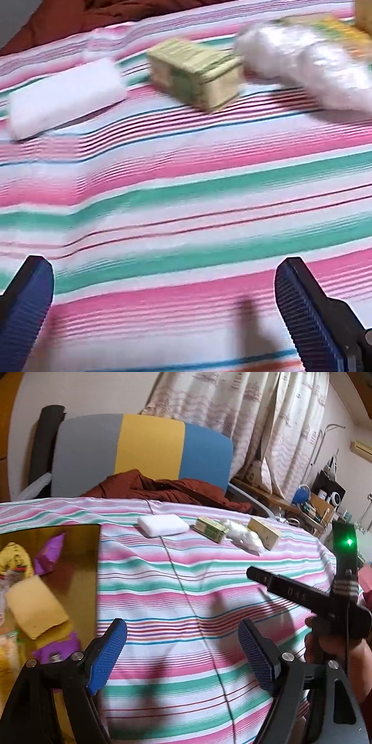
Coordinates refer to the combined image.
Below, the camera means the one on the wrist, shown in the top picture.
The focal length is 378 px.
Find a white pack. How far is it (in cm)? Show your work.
Location: (66, 99)
Opposite edges: (8, 120), (122, 76)
Apparent size = √((122 - 8)² + (120 - 76)²) = 122 px
Real size ≈ 9.7 cm
Distance = focal length · real size / apparent size = 378 · 9.7 / 122 = 30.1 cm
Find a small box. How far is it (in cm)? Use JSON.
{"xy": [195, 72], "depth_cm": 23.8}
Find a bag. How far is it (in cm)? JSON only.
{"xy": [317, 73], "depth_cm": 21.0}
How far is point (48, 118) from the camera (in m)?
0.278
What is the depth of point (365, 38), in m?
0.253
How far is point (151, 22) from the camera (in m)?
0.420
